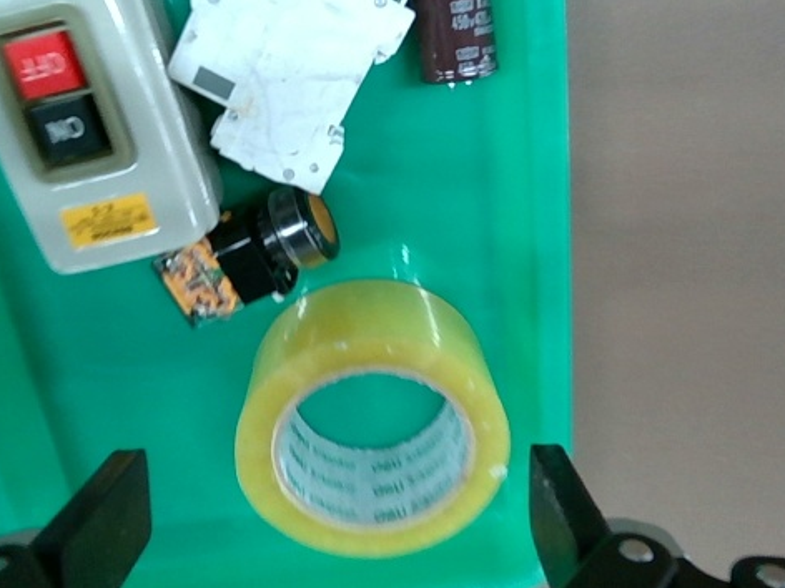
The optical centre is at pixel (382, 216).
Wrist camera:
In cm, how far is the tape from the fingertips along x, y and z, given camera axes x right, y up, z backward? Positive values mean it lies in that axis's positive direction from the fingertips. (1.6, -6.4, -12.3)
